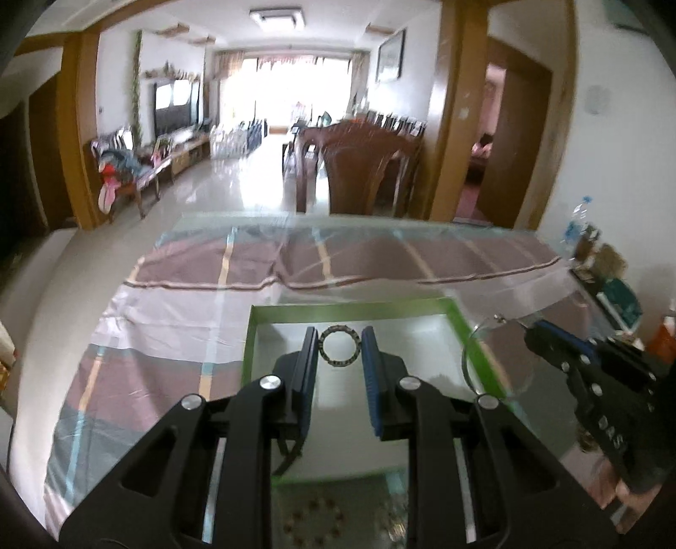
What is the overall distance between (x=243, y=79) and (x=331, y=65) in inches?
74.85

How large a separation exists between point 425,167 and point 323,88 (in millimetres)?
3953

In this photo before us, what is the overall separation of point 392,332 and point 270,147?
512.9 centimetres

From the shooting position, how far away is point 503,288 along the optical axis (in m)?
0.489

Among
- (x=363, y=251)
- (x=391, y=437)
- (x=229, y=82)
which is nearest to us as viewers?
(x=391, y=437)

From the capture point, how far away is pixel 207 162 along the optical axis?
3.746 meters

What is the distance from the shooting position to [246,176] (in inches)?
127.16

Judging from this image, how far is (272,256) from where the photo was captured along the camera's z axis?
0.505m

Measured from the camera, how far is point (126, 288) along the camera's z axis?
14.86 inches

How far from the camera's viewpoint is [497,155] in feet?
8.557

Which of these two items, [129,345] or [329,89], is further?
[329,89]

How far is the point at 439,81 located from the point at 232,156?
12.019 feet

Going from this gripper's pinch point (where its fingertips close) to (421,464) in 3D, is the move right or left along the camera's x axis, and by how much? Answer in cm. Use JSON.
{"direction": "right", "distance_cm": 1.9}

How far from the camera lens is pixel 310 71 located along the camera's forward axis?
4358 mm

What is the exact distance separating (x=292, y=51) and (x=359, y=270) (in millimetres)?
5868

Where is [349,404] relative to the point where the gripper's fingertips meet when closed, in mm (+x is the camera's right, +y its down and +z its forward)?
(13, 129, 151)

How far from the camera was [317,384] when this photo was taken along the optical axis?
0.300 m

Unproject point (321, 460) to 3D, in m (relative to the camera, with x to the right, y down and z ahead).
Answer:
(-0.018, 0.206, 0.220)

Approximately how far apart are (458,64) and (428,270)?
2.039 metres

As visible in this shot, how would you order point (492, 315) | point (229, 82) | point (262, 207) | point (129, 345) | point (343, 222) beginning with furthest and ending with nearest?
point (229, 82) > point (262, 207) > point (343, 222) > point (492, 315) > point (129, 345)

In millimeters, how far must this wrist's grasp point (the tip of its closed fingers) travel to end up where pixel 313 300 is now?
292

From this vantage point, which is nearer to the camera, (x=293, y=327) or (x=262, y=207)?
(x=293, y=327)

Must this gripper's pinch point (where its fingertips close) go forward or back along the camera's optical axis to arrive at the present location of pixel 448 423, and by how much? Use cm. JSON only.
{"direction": "back", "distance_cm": 7.5}

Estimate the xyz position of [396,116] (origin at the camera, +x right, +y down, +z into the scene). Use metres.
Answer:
(0.793, -2.055, 3.038)

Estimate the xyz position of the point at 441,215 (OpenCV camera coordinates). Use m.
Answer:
(0.957, -0.487, 2.259)

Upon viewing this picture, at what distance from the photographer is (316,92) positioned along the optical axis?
465.6cm

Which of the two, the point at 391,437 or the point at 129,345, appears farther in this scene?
the point at 129,345
